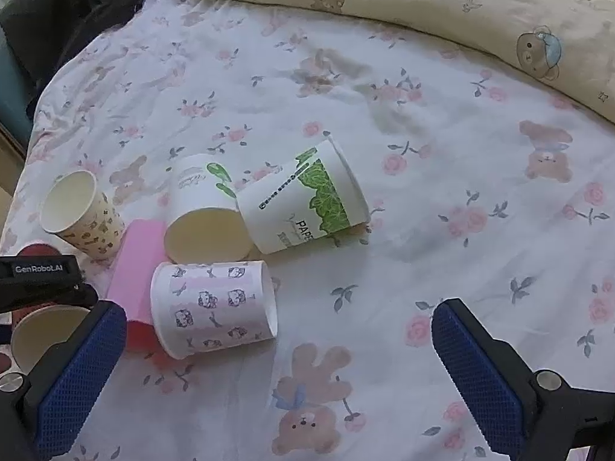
Q: Which one, the green-printed cup at pixel column 315, row 197 or the white cup at pixel column 77, row 211, is not the leftmost of the two?
A: The green-printed cup.
Q: If the photo is rotated 180 degrees, on which side of the green-printed cup at pixel column 315, row 197 does the white cup at pixel column 77, row 211 appear, left or right?
A: Right.
